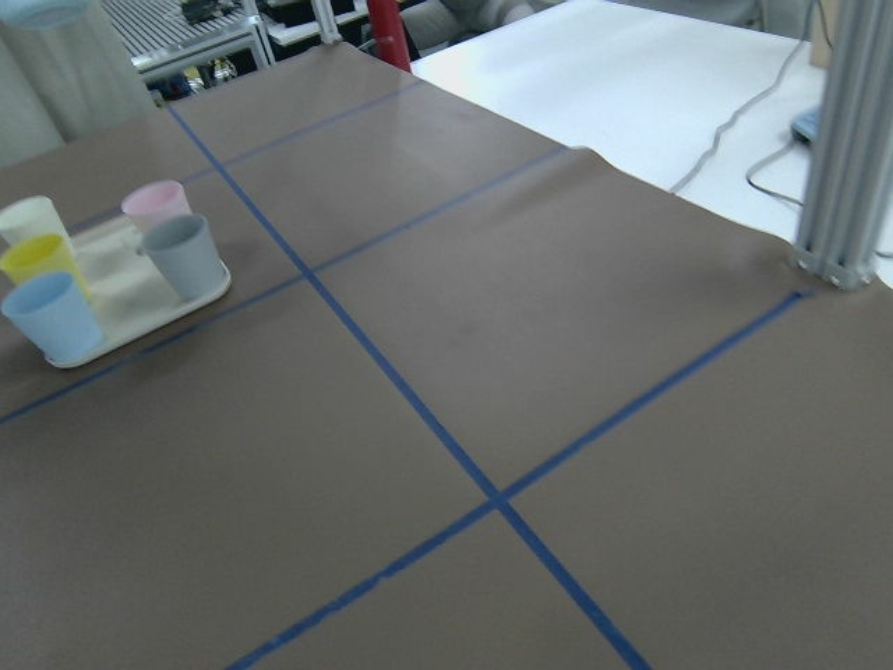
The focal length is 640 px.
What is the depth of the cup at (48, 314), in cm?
70.3
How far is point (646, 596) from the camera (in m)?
0.42
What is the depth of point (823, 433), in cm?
48.3
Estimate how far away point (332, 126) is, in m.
1.09
